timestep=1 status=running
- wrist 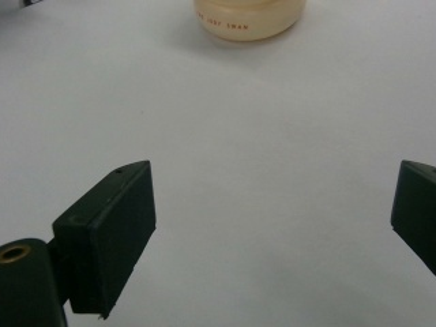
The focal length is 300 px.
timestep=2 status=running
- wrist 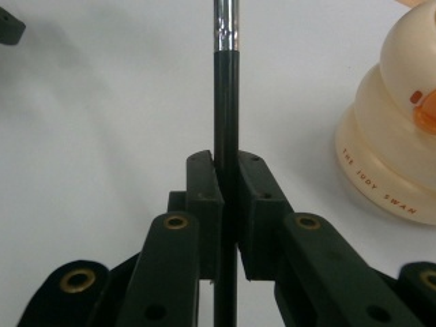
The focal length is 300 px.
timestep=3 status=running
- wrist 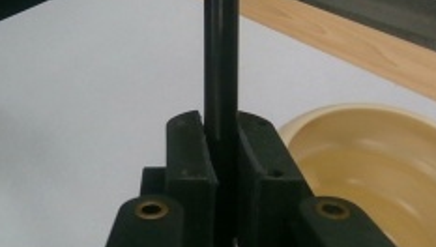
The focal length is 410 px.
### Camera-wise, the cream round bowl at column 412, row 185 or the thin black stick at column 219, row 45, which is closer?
the thin black stick

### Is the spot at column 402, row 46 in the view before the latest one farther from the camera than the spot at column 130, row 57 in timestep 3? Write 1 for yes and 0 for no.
0

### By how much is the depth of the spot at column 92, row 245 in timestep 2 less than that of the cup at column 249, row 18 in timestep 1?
0.059 m

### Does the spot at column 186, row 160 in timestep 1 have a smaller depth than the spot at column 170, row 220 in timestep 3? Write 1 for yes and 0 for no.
0

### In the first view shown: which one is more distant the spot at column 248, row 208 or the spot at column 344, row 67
the spot at column 344, row 67

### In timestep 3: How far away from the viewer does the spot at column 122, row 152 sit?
roughly 0.314 m

